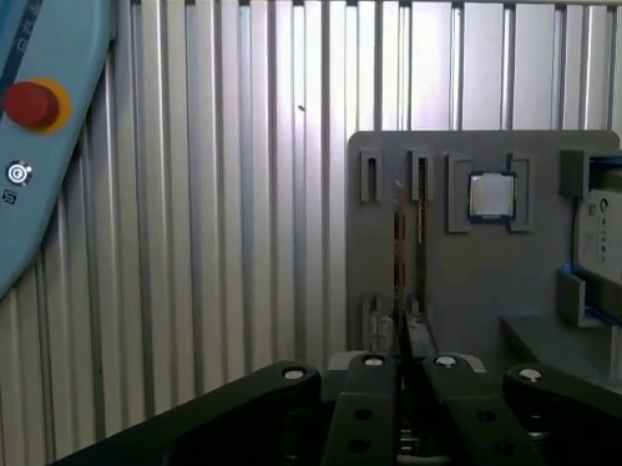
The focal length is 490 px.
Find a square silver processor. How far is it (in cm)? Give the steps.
Location: (490, 188)
Opposite edges: (491, 172), (491, 219)
Size in pixels = 219 - 172 = 47 px
Physical size ≈ 3.5 cm
Depth = focal length · physical size / size in pixels = 490 · 3.5 / 47 = 36.5 cm
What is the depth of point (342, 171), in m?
0.37
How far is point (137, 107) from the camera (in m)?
0.37
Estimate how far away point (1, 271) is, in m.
0.34
